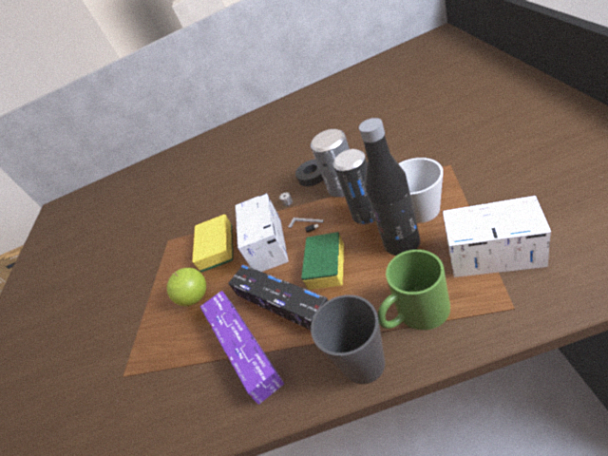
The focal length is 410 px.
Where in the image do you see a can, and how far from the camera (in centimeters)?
(354,184), 67.8 centimeters

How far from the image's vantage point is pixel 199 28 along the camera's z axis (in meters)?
1.08

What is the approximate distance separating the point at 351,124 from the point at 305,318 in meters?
0.56

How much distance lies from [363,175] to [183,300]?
1.233 ft

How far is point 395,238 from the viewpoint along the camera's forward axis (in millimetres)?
642

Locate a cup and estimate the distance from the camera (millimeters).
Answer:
(420,180), 722 millimeters

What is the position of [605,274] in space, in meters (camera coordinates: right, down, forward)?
(0.386, 0.059, 0.542)

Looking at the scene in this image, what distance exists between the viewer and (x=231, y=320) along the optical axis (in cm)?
64.3

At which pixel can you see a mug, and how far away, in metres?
(413, 278), 0.599 metres

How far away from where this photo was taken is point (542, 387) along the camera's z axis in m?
1.33

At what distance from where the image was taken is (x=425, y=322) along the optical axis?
1.816 ft

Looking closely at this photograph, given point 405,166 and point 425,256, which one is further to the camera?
point 405,166

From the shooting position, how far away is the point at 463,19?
3.668 feet

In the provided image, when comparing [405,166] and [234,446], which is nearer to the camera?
[234,446]

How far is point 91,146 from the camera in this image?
1.22 m

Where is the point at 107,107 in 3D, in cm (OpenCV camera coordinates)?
(-56.1, -34.3, 115.6)

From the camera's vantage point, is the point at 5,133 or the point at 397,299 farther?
the point at 5,133

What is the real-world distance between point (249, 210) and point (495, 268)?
42.1 cm

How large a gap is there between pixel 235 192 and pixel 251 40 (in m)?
0.46

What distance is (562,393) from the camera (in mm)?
1301
